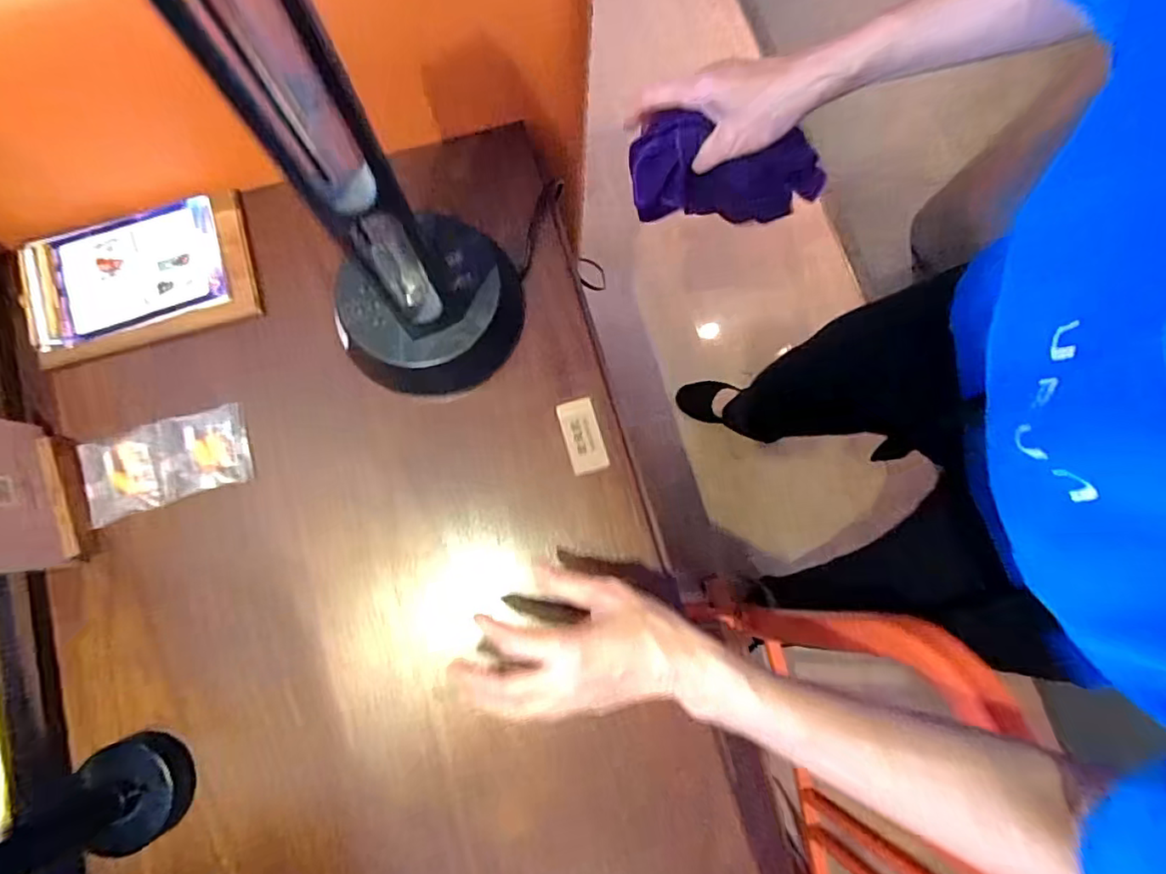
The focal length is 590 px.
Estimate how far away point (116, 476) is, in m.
0.462
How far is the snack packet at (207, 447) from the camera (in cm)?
47.5
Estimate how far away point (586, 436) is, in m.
0.480
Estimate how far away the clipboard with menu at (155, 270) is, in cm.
49.6
